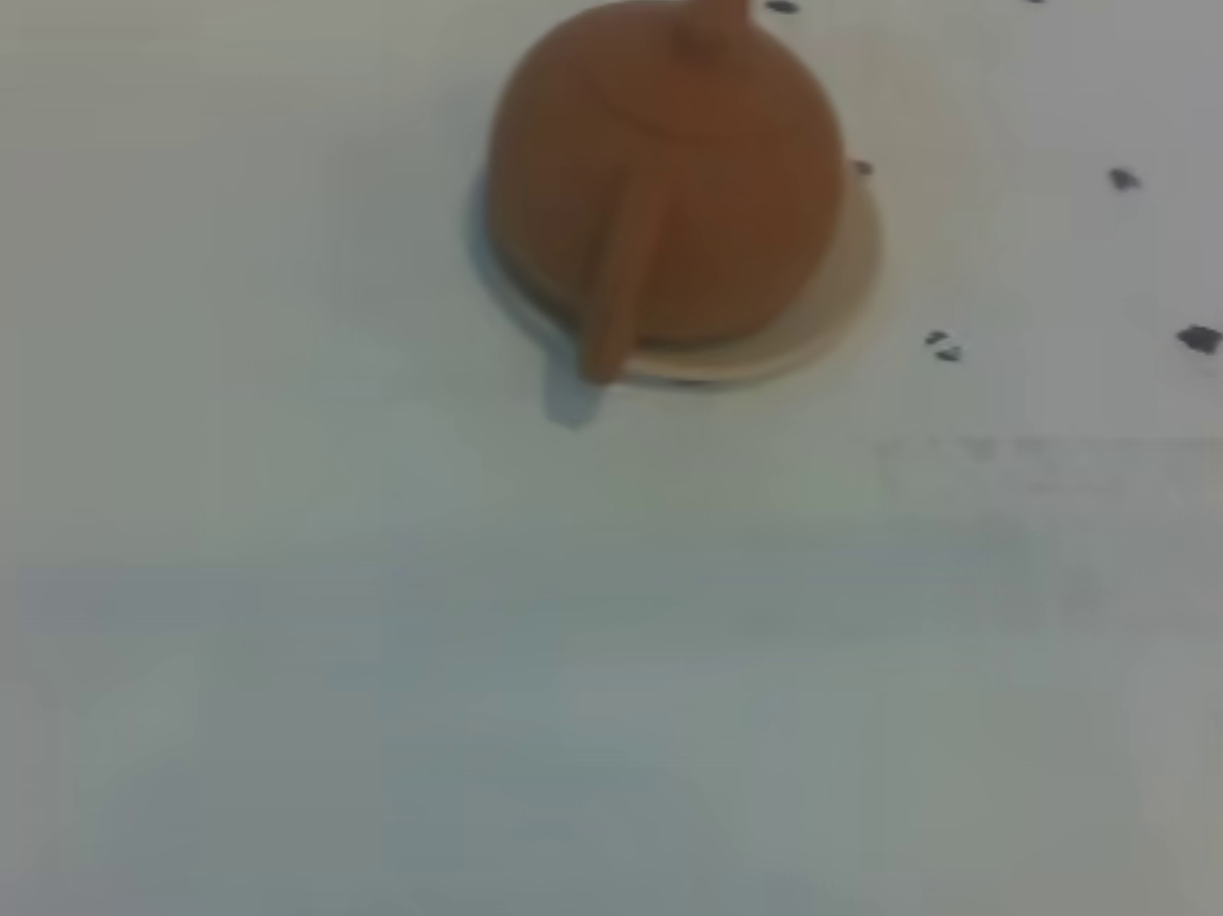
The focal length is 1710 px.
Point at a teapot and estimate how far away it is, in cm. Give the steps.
Position in the image: (666, 162)
Edge pixels: (491, 233), (836, 118)
Apparent size = sqrt((836 - 491)**2 + (233 - 118)**2) = 364 px
Physical size ~ 9.0 cm
Depth = focal length * physical size / apparent size = 1710 * 9.0 / 364 = 42.3 cm
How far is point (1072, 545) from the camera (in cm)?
40.5
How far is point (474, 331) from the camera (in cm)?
43.3
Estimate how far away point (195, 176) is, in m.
0.456
